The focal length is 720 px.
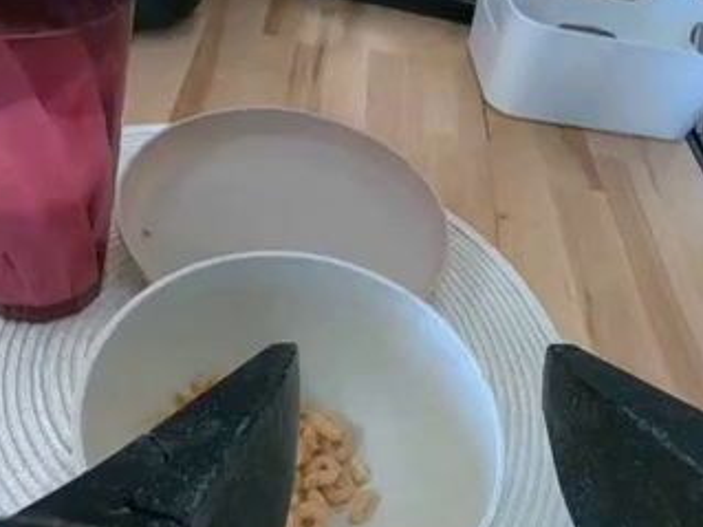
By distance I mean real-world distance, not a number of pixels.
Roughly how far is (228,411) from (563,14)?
2.117 feet

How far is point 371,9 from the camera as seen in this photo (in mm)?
639

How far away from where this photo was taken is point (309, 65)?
0.554 metres

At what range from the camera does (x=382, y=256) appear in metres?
0.413

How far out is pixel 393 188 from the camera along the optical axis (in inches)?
17.54

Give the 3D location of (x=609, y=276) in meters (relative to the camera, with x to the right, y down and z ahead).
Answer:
(0.162, 0.008, 0.447)

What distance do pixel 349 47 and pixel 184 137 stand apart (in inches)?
8.36

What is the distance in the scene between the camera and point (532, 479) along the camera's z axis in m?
0.331

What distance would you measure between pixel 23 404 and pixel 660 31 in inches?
23.52

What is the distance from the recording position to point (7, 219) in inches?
11.19

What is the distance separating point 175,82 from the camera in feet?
1.638

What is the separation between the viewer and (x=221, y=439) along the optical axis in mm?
73

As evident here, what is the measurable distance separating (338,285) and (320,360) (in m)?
0.036

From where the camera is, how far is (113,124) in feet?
0.932

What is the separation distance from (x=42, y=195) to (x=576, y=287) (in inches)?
11.95

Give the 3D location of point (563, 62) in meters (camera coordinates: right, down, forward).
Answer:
(0.155, -0.147, 0.517)

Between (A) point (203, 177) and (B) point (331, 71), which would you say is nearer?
(A) point (203, 177)

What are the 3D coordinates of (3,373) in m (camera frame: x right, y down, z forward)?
(-0.153, 0.048, 0.316)

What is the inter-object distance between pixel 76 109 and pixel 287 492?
0.669 feet

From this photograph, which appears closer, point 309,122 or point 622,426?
point 622,426

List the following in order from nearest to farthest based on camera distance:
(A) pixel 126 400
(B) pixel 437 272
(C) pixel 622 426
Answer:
(C) pixel 622 426
(A) pixel 126 400
(B) pixel 437 272

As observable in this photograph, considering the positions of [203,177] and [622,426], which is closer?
[622,426]

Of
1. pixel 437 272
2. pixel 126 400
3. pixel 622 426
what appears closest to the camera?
pixel 622 426
